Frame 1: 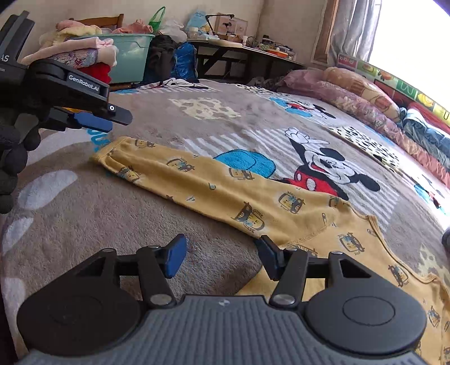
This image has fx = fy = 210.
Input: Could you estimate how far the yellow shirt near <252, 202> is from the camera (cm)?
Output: about 21.2 cm
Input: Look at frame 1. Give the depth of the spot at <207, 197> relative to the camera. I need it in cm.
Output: about 20.7 cm
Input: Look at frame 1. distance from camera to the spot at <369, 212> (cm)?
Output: about 24.8 cm
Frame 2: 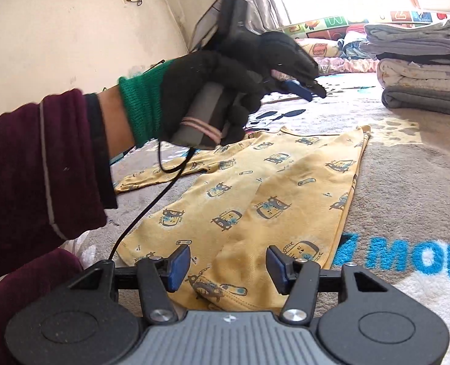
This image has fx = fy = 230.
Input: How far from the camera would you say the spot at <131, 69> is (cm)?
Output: about 173.9 cm
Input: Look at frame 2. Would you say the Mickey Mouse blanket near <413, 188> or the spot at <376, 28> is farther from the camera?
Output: the spot at <376, 28>
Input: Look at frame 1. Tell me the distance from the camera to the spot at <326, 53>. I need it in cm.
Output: about 127.4 cm
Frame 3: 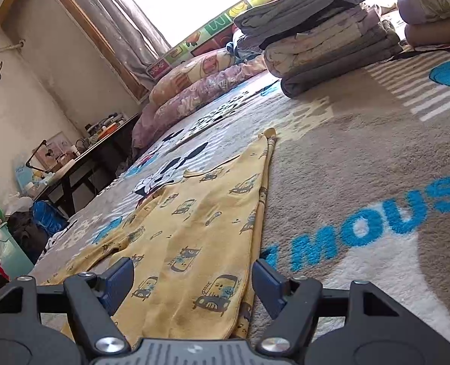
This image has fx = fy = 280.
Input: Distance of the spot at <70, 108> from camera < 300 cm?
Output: yes
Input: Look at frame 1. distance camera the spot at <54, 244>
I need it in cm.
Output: about 13.3 cm
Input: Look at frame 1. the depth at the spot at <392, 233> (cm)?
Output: about 22.4 cm
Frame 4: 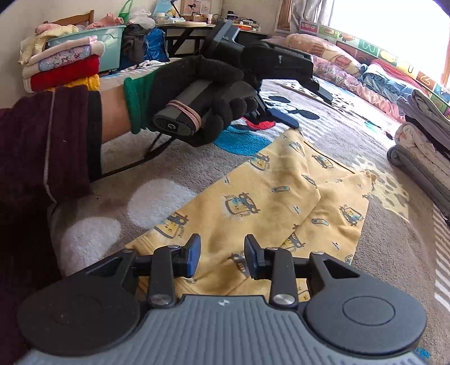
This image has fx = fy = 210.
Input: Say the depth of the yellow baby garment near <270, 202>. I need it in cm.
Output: about 21.4 cm
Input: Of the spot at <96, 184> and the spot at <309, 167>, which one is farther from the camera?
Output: the spot at <309, 167>
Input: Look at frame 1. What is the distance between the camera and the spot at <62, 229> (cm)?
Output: about 14.6 cm
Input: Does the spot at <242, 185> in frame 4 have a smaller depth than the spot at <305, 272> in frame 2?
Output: no
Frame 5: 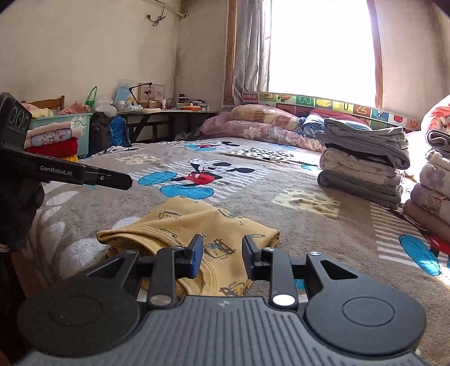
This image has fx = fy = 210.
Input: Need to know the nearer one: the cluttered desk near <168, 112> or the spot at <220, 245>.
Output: the spot at <220, 245>
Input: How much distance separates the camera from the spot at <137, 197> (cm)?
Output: about 38.4 cm
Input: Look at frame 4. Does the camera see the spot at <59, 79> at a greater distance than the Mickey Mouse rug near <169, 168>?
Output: yes
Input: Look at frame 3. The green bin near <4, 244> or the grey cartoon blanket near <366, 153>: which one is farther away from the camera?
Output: the green bin
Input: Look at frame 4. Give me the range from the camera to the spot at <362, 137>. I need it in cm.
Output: about 41.9 cm
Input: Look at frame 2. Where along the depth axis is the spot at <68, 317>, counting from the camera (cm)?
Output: about 4.3 cm
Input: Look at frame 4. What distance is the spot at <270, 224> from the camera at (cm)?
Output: about 19.6 cm
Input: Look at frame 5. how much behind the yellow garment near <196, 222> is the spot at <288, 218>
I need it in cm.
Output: about 8.5 cm
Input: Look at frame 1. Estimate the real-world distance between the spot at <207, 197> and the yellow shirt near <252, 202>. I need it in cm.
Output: about 4.6 cm
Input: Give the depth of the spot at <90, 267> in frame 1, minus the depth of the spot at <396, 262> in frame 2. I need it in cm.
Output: -4.7 cm
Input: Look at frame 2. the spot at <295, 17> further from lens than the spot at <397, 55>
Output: yes
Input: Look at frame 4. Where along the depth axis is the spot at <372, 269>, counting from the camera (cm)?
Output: about 17.0 cm
